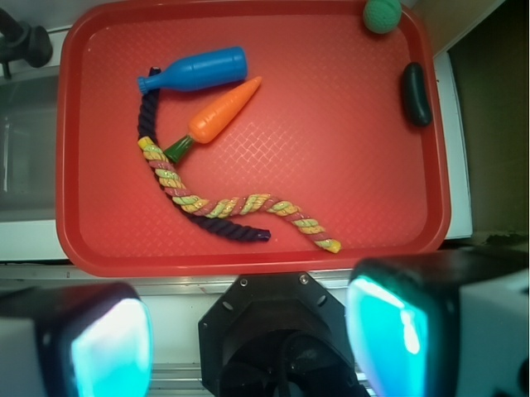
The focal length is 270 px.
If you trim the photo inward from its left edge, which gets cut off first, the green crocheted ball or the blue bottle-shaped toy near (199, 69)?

The blue bottle-shaped toy

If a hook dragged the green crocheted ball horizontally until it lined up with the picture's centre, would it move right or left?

Left

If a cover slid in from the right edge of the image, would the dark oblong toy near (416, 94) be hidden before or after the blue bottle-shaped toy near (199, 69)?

Before

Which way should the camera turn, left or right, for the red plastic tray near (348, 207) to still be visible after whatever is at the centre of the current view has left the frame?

Right

